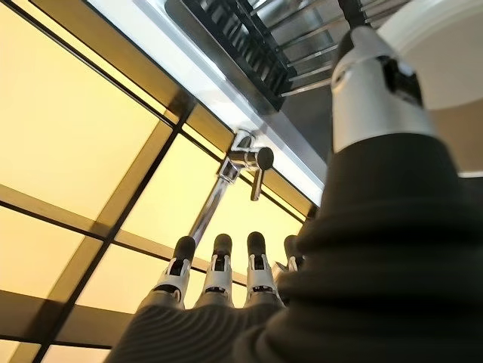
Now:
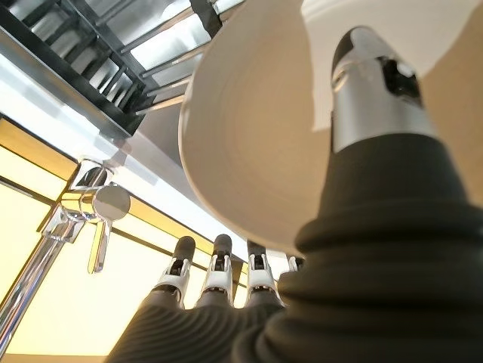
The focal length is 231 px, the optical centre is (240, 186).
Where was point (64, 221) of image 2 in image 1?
[230, 170]
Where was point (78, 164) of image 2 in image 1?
[233, 133]
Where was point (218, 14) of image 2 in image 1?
[359, 15]
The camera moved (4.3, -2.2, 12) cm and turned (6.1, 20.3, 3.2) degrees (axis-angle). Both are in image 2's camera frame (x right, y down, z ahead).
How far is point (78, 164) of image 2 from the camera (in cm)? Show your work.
Same point in image 1: (233, 133)
Lens distortion: small
With the camera's turn undone = (233, 133) rotated by (-6.1, -20.3, -3.2) degrees = (145, 158)
Shift in x = 145 − 78 = 67 px
Pixels from centre = 145 − 240 = -95 px
Depth = (focal length × move right − pixels from centre × move ahead) ÷ shift = (231 × 4.3 − (-95) × 12) ÷ 67 = (993.3 − (-1140)) ÷ 67 = 2133.3 ÷ 67 = 31.8 cm
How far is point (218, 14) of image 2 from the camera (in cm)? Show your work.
Same point in image 1: (359, 15)
Lens distortion: small
With the camera's turn undone = (359, 15) rotated by (-6.1, -20.3, -3.2) degrees = (257, 61)
Shift in y = 61 − 14 = 47 px
Pixels from centre = 61 − 186 = -125 px
Depth = (focal length × move down − pixels from centre × move ahead) ÷ shift = (231 × (-2.2) − (-125) × 12) ÷ 47 = (-508.2 − (-1500)) ÷ 47 = 991.8 ÷ 47 = 21.1 cm
